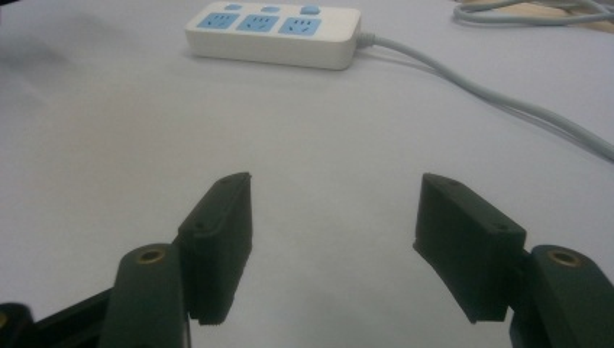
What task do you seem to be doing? Possibly reaching for a power strip
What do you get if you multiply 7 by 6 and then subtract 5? You get 37, since 7 times 6 is 42 and 42 minus 5 is 37.
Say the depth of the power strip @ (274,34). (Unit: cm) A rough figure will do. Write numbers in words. twenty-eight centimetres
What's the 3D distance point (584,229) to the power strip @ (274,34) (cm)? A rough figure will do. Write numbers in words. twenty-seven centimetres
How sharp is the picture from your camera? It's slightly soft and grainy, but the main objects are still easy to make out.
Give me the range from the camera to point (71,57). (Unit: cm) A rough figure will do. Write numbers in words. thirty-four centimetres
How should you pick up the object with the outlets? Grip its plastic body gently across the narrow side, and avoid pulling on the cord.
